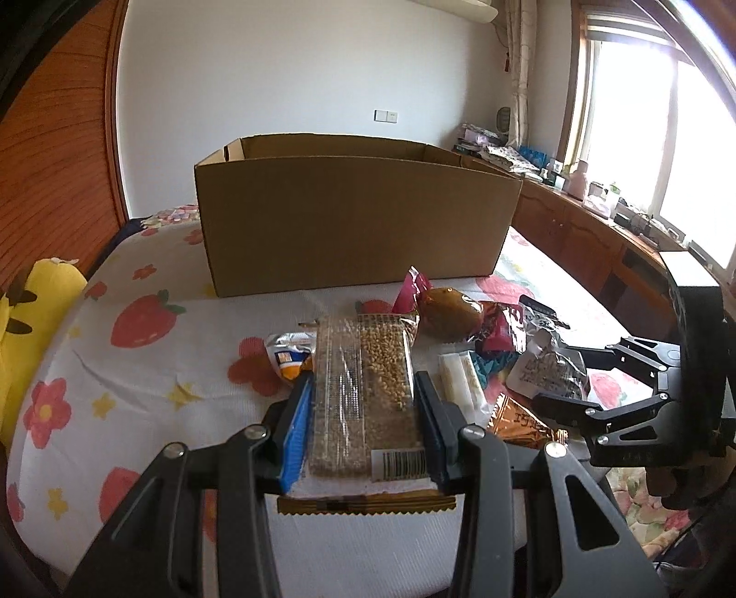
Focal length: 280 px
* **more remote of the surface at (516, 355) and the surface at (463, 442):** surface at (516, 355)
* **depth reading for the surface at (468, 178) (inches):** 8.8
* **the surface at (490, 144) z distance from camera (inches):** 65.0
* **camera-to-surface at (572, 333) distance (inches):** 9.6
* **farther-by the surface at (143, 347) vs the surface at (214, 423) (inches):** 1.3
